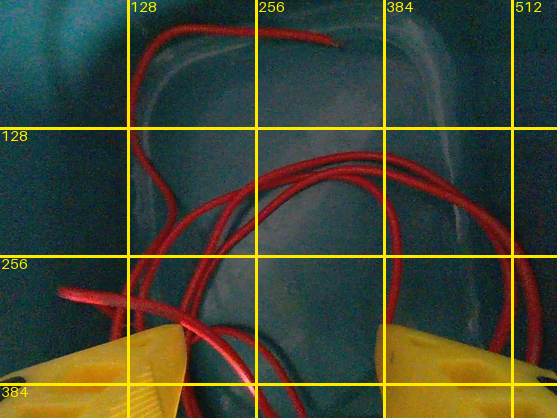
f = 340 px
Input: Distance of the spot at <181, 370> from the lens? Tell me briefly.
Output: The depth is 0.090m.
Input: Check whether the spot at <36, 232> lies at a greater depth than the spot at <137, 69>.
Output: No
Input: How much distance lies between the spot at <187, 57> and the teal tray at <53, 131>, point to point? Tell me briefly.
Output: ~0.061m
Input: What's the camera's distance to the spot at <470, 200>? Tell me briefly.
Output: Looks like 0.110m.
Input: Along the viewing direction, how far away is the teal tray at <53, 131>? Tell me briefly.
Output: About 0.124m from the camera.
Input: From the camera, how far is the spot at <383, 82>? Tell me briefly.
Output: 0.129m or so.
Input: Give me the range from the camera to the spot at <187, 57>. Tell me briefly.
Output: 0.145m from the camera.
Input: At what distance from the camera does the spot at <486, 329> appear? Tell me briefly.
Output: I'd estimate 0.118m.
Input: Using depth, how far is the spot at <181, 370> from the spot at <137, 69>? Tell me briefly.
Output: I get 0.122m.
